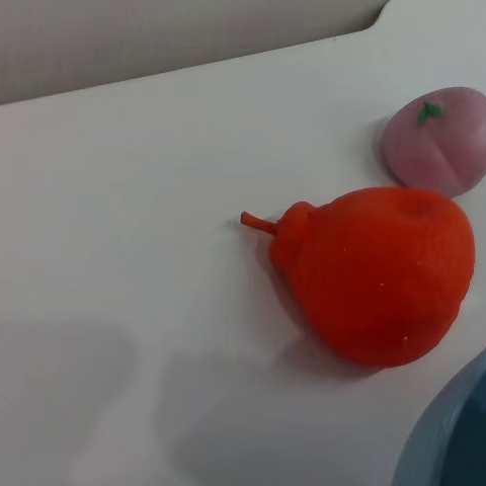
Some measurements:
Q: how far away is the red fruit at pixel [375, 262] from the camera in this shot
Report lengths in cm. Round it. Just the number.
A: 25
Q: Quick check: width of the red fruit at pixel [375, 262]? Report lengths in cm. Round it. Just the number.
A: 8
